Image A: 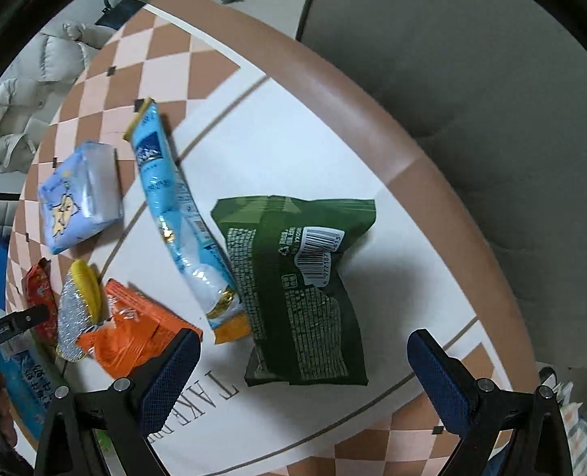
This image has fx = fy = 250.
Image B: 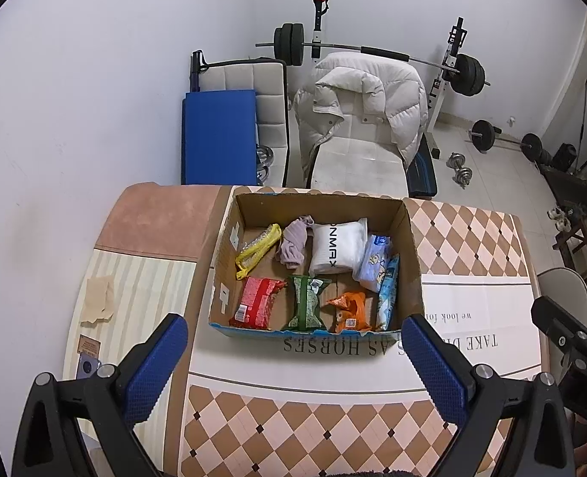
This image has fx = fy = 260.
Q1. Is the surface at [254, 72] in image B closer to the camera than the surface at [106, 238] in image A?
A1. no

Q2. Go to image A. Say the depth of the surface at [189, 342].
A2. roughly 9.5 centimetres

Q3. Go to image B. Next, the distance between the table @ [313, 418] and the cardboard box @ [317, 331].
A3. roughly 19.1 centimetres

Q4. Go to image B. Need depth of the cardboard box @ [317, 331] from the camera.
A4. roughly 35.5 centimetres

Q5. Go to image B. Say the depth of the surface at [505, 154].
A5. roughly 185.8 centimetres

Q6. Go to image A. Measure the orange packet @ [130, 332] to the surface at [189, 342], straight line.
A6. roughly 8.7 centimetres

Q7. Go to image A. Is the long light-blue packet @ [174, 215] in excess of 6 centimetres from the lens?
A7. yes

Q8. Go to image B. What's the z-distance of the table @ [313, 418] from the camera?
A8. roughly 38.4 centimetres

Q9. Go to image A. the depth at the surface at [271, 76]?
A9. roughly 14.4 centimetres

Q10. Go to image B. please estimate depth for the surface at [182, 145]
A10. roughly 97.1 centimetres

